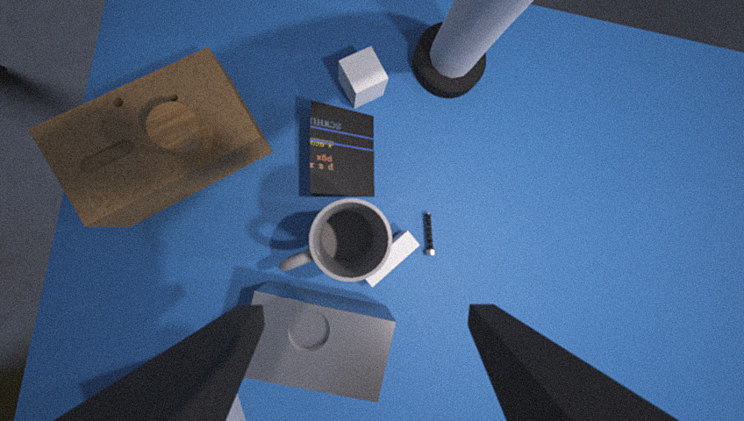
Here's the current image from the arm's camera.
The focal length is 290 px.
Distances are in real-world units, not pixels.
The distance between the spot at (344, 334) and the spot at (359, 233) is 4 in.
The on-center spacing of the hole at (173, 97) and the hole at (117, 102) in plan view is 2 in.
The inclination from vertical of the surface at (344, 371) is 90 degrees.
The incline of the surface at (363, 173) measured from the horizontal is 27 degrees.
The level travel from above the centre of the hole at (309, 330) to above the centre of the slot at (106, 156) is 10 in.
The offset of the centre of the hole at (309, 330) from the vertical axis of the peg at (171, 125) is 8 in.
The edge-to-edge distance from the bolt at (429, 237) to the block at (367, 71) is 6 in.
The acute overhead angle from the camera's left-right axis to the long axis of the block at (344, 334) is 14 degrees.
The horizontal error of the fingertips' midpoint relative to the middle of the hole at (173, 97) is 9 in.
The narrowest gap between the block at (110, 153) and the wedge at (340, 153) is 2 in.
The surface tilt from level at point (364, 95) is 90 degrees.
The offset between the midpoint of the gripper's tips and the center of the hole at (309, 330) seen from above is 3 in.
